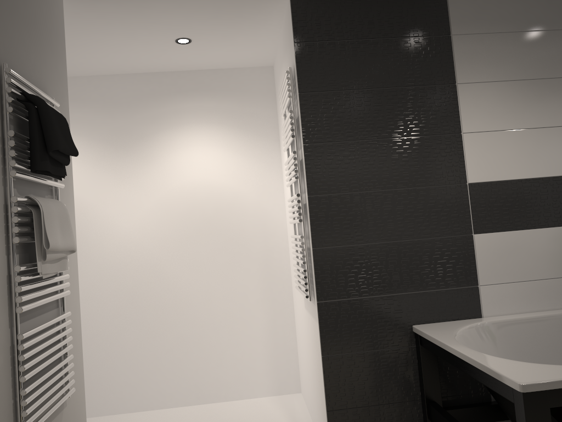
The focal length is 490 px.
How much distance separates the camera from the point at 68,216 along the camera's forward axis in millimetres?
2007

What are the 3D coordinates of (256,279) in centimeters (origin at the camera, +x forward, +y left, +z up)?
(372, 19, -65)

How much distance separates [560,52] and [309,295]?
199 centimetres

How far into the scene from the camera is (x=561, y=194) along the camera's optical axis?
2.72 m

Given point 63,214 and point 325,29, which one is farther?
point 325,29

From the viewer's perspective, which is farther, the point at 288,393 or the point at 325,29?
the point at 288,393

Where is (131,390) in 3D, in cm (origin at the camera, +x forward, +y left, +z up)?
(358, 110, -144)

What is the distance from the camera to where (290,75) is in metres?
2.70

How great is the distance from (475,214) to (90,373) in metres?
2.88

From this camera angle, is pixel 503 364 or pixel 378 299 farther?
pixel 378 299

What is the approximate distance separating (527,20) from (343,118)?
1227 mm

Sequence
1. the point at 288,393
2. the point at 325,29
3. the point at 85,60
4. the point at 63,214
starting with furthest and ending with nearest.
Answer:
the point at 288,393 → the point at 85,60 → the point at 325,29 → the point at 63,214

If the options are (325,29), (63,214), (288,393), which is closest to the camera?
(63,214)

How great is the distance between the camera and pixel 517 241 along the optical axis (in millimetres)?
2678

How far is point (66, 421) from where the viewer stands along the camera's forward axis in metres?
2.06

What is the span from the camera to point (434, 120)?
2.69m

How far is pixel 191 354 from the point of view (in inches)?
143

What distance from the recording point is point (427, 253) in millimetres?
2629

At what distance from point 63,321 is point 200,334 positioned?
1689mm

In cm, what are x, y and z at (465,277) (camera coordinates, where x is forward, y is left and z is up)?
(264, -100, -45)

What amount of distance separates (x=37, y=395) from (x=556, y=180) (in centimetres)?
272

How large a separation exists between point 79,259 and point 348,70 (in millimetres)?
2396

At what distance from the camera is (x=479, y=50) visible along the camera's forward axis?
274 cm
